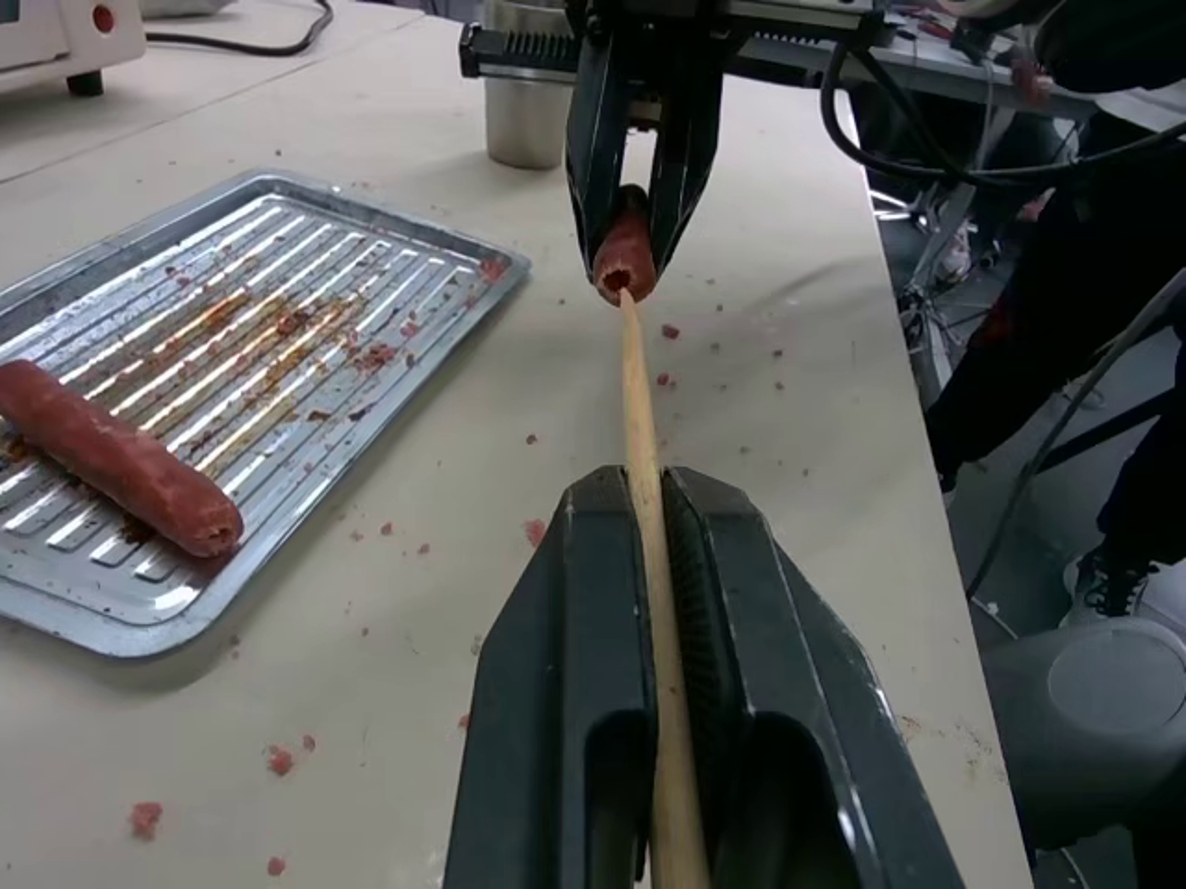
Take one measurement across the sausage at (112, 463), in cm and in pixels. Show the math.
Real span ≈ 1.7 cm
Edges: (96, 487), (136, 429)
Span in pixels = sqrt((136 - 96)^2 + (487 - 429)^2) = 70 px
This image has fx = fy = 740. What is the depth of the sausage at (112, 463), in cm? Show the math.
Distance = focal length * real span / span in pixels = 740 * 1.7 / 70 = 18.0 cm
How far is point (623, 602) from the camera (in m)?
0.068
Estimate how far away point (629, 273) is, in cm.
17.5
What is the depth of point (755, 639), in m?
0.065
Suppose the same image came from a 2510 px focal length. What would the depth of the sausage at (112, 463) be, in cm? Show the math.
Distance = focal length * real span / span in pixels = 2510 * 1.7 / 70 = 61.0 cm
